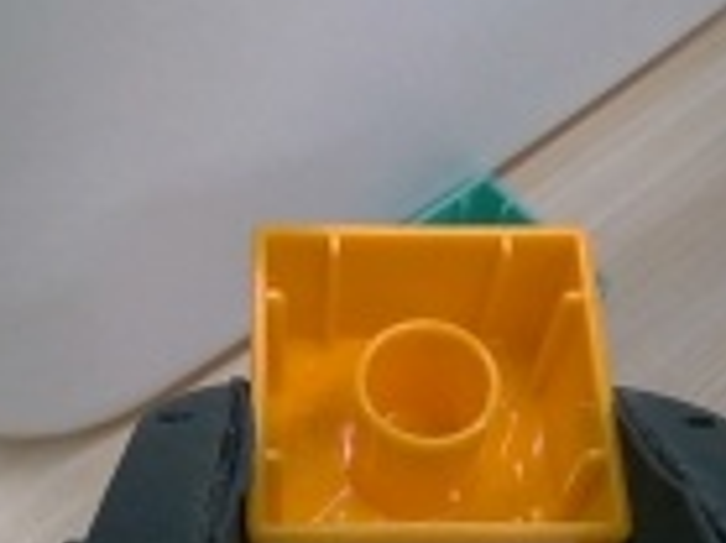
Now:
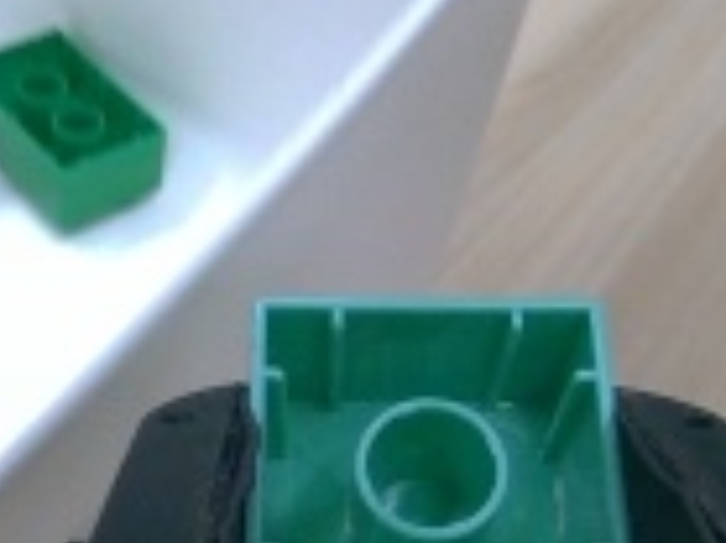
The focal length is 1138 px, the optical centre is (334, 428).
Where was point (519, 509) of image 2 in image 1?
moved
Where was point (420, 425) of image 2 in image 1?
moved
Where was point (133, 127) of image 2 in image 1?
out of view
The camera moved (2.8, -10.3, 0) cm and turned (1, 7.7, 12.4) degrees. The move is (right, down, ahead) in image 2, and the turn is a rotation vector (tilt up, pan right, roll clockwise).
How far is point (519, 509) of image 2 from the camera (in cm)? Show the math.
In image 1: it moved, so can't triangulate
Depth ≈ 9.6 cm
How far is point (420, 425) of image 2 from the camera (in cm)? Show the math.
In image 1: it moved, so can't triangulate
Depth ≈ 9.3 cm
